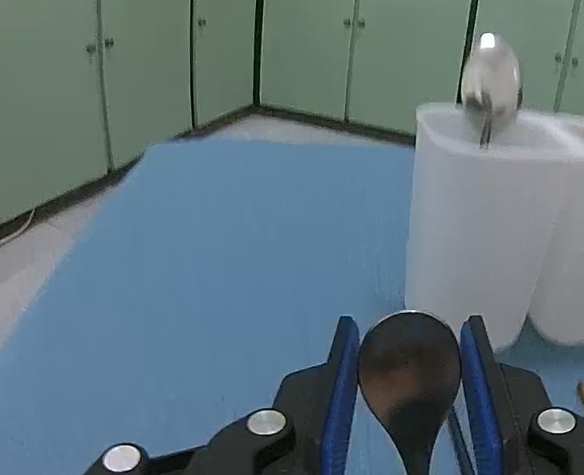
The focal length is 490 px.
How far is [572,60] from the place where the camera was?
54.72 inches

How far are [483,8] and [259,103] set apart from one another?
1.10 m

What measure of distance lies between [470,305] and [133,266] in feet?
0.71

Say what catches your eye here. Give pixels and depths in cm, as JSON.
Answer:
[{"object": "table", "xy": [189, 300], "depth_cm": 29.3}, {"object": "holder", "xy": [517, 237], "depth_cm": 21.2}, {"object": "shiny metal spoon", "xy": [410, 379], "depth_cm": 11.4}]

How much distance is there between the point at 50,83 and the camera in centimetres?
123.4

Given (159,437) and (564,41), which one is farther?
(564,41)

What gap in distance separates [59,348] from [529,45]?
5.566ft

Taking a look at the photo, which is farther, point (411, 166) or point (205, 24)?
point (205, 24)

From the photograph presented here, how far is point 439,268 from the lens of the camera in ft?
0.76

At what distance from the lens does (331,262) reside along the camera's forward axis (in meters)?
0.33

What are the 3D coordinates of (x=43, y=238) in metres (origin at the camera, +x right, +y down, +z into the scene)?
(-0.740, 0.013, 1.294)

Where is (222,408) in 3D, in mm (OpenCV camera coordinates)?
(-37, 82, 224)

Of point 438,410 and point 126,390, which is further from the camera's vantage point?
point 126,390

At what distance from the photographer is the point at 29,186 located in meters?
1.29

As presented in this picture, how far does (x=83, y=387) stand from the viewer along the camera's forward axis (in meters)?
0.23

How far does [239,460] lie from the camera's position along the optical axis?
0.234 feet

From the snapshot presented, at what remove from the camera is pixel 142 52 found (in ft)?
4.93

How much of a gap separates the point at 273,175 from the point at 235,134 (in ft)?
5.24
